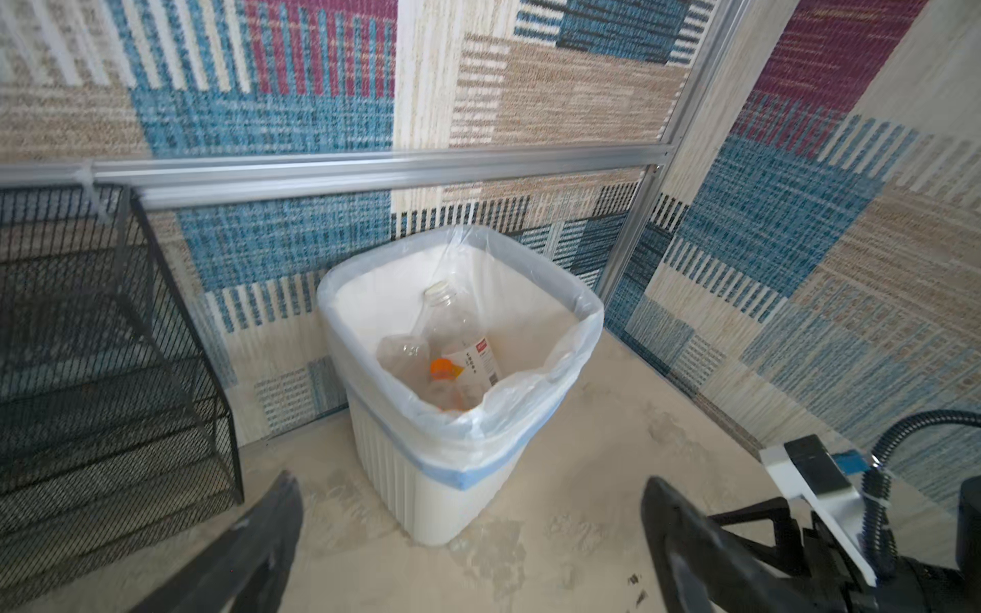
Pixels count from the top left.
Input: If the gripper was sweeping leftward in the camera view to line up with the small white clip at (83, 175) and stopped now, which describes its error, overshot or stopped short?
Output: stopped short
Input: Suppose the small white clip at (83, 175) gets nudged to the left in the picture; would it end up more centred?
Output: no
